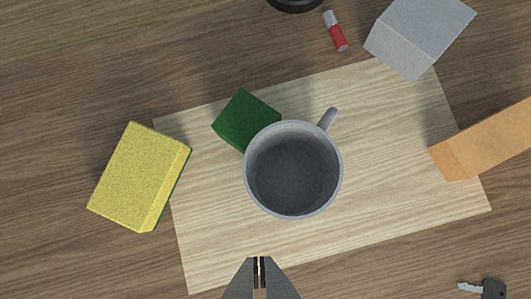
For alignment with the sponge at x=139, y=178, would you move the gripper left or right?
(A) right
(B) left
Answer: (B) left
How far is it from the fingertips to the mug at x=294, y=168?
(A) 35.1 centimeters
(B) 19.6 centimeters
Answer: (B) 19.6 centimeters
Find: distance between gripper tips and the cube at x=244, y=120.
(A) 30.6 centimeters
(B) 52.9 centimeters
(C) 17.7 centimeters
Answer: (C) 17.7 centimeters
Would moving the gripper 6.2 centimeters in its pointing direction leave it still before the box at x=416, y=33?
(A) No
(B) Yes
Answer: (B) Yes
